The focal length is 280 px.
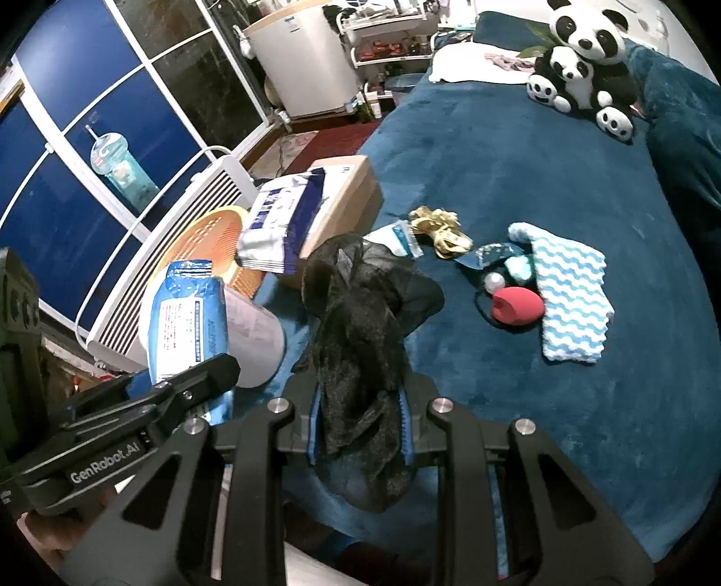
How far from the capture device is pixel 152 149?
3.466 ft

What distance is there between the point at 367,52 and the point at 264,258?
1.65 meters

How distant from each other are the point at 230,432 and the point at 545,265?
29.0 cm

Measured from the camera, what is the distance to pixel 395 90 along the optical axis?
3.847ft

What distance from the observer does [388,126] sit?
0.54 m

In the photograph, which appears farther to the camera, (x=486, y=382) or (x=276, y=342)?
(x=276, y=342)

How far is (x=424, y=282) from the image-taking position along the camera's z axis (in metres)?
0.11

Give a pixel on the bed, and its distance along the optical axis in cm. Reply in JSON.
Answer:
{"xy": [496, 158], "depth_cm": 38.9}

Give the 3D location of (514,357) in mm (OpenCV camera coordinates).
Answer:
(158, 68, 238)

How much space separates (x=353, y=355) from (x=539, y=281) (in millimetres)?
238

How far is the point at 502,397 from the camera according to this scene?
22.2 centimetres

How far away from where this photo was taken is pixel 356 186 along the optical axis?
0.32 m

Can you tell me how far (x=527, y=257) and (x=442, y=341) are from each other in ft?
0.44

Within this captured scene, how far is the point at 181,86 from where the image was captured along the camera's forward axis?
106.7cm

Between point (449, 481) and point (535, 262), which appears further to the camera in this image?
point (535, 262)

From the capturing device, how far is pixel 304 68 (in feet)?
4.07

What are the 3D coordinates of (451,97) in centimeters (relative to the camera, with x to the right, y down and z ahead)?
(25.1, -49.8, 56.4)

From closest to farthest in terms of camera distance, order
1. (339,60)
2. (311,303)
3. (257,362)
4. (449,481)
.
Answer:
(449,481), (311,303), (257,362), (339,60)

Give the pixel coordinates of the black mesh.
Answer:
[361, 325]
